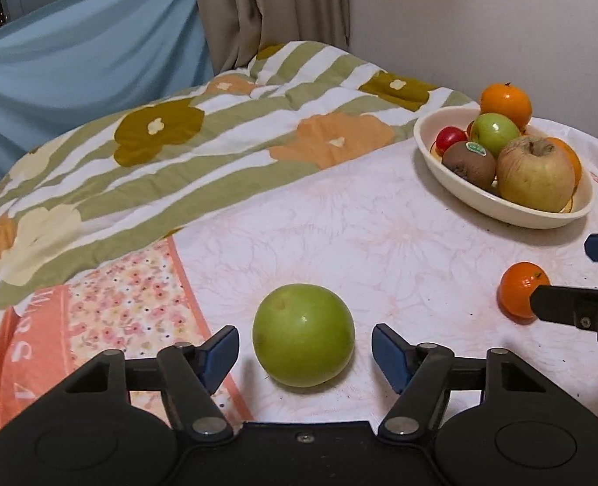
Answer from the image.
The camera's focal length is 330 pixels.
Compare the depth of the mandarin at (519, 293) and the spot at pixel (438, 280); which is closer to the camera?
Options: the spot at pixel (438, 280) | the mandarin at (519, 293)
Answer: the mandarin at (519, 293)
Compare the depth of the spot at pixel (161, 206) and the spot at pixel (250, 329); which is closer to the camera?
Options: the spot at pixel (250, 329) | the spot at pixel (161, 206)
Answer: the spot at pixel (250, 329)
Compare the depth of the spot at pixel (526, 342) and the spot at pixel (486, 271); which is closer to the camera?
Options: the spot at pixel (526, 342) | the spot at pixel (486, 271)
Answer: the spot at pixel (526, 342)
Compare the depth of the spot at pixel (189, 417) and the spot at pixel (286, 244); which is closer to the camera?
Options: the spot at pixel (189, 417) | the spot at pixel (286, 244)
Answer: the spot at pixel (189, 417)
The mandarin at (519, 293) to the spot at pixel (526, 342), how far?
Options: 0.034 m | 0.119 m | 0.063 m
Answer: 0.034 m
